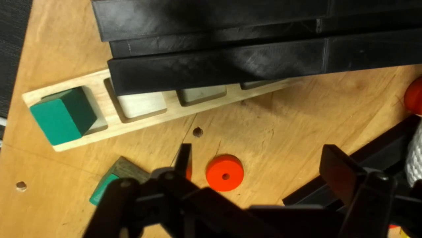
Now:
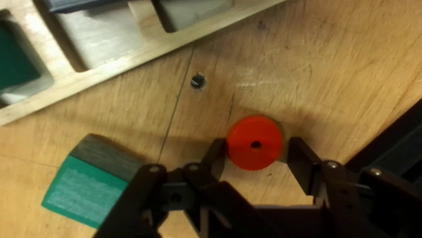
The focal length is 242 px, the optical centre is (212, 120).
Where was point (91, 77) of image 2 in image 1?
[131, 126]
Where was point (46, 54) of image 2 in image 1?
[106, 111]
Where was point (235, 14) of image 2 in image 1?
[226, 100]
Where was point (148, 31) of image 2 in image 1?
[170, 105]
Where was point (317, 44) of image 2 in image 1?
[278, 117]
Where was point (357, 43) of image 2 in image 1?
[305, 119]
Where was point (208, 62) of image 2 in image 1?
[206, 121]
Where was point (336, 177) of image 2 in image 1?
on the gripper
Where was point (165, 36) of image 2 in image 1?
[180, 108]
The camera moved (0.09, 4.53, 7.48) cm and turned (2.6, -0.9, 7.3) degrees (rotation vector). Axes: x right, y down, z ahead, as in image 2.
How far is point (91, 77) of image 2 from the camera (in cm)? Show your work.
In image 1: (131, 126)
Lens distortion: small
Corrected for the turn = (131, 126) rotated by (-2.6, 0.9, -7.3) degrees = (137, 147)
Disparity in y = 147 - 77 = 70 px
Pixels from centre = 147 - 120 = 27 px
Depth = (focal length * move down - pixels from centre * move ahead) / disparity = (242 * 4.53 - 27 * 7.48) / 70 = (1096.26 - 201.96) / 70 = 894.3 / 70 = 12.8 cm
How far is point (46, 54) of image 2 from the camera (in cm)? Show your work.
In image 1: (106, 111)
Lens distortion: small
Corrected for the turn = (106, 111) rotated by (-2.6, 0.9, -7.3) degrees = (111, 135)
Disparity in y = 135 - 54 = 81 px
Pixels from centre = 135 - 120 = 15 px
Depth = (focal length * move down - pixels from centre * move ahead) / disparity = (242 * 4.53 - 15 * 7.48) / 81 = (1096.26 - 112.2) / 81 = 984.06 / 81 = 12.1 cm
